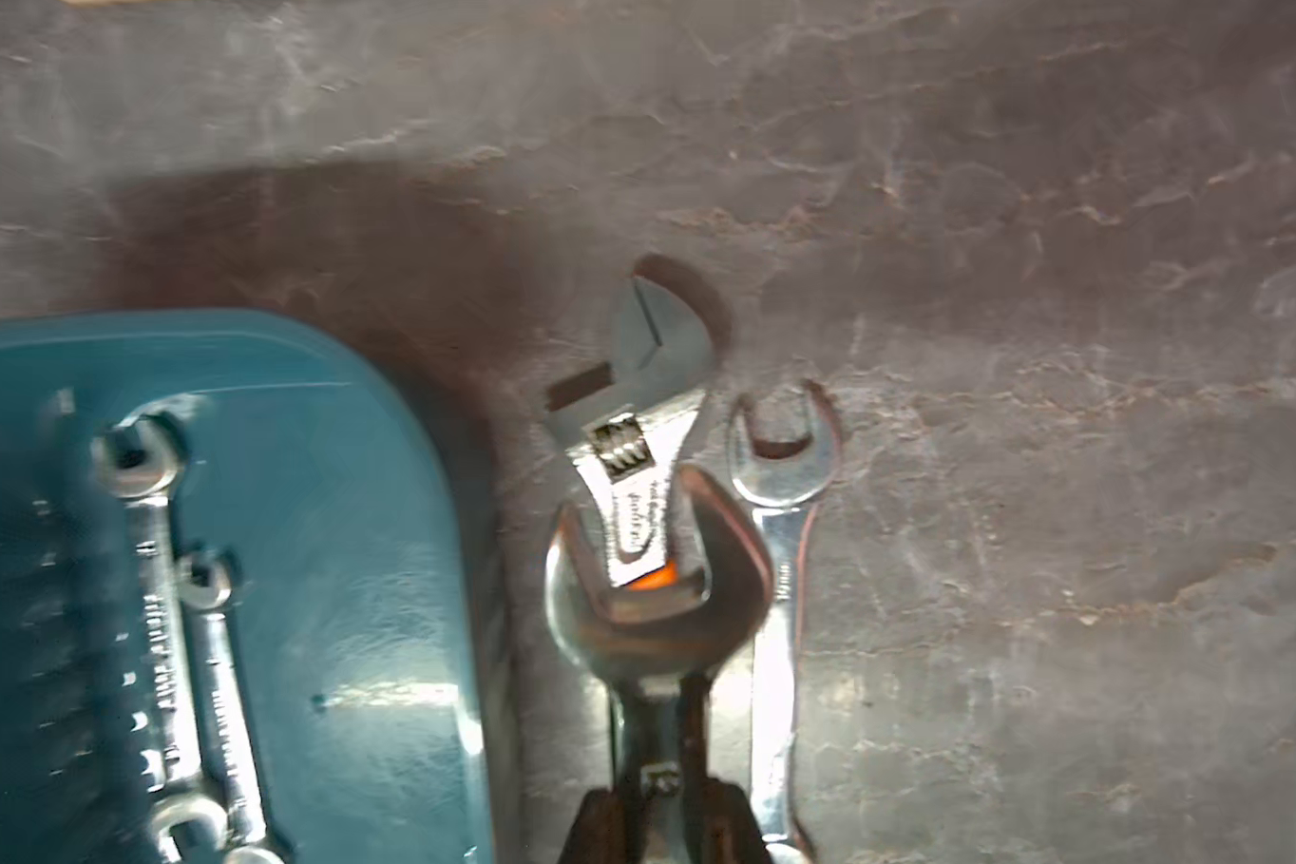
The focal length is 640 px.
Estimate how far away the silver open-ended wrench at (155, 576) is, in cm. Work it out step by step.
Real size ≈ 13.7 cm
Endpoints: (132, 423), (194, 826)
Size in pixels = √((194 − 132)² + (826 − 423)²) = 408 px
Depth = focal length × real size ÷ size in pixels = 640 × 13.7 ÷ 408 = 21.5 cm
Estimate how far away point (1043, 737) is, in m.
0.214
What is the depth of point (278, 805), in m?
0.235
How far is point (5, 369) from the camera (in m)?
0.168
